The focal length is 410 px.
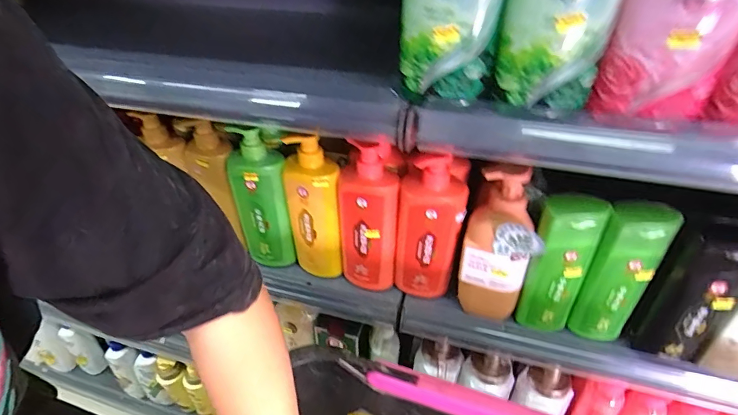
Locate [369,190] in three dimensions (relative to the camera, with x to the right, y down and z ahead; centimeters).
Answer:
(0.0, -2.2, 56.0)

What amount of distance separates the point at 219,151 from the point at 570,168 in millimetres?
484

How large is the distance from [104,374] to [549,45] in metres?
1.356

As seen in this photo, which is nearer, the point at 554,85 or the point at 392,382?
the point at 554,85

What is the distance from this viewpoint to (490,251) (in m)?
0.548

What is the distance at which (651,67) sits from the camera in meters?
0.360

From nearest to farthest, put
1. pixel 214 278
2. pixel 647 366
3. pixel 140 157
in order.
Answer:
pixel 140 157, pixel 214 278, pixel 647 366

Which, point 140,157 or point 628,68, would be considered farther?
point 628,68

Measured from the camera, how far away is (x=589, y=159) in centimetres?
40.7

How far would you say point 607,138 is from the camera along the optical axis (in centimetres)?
40.8

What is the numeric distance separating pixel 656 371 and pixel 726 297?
0.140m

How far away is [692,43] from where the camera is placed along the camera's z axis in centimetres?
34.5

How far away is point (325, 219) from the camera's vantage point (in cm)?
61.8

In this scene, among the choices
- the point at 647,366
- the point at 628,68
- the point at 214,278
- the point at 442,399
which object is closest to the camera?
the point at 214,278

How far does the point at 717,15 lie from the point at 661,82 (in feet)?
0.190

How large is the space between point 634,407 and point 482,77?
0.606 meters

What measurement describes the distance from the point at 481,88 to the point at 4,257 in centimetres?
39.5

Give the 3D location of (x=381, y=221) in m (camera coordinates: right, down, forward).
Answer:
(0.017, 0.019, 0.581)

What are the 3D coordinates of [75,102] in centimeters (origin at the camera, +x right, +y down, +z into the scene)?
(-16.5, -5.9, 23.2)

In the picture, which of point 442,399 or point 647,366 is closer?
point 442,399

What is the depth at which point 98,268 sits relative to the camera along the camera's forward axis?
250mm

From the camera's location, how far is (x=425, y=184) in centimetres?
53.7

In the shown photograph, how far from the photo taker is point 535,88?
15.41 inches
